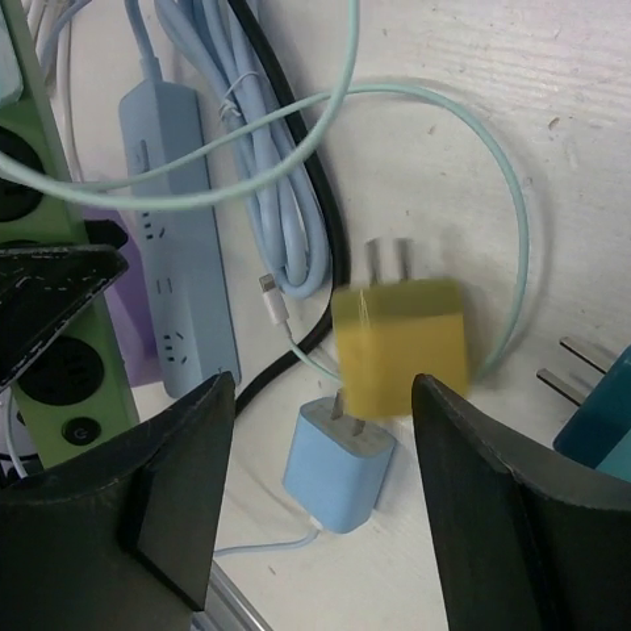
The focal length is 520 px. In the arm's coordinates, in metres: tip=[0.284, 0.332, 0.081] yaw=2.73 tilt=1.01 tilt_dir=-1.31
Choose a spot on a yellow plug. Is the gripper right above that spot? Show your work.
Yellow plug: at (397, 329)
Going straight down, the gripper lands at: (381, 370)
Offset right in the image ≈ 0.003 m
Offset up in the image ≈ 0.013 m
Image right, in the arm's axes = (cos(yaw), sin(yaw)) = (cos(2.73), sin(2.73)) = (-0.916, 0.400)
Image up, in the arm's axes = (-sin(yaw), cos(yaw)) = (-0.400, -0.916)
Move = offset right × image right + offset up × image up = 0.003 × (-0.916, 0.400) + 0.013 × (-0.400, -0.916) = (-0.008, -0.011) m
Target = tip + move = (0.284, 0.332) + (-0.008, -0.011) = (0.276, 0.321) m
Distance to move = √((-0.008)² + (-0.011)²) = 0.014 m
Lined up (within 0.02 m)? 0.014 < 0.02, so yes
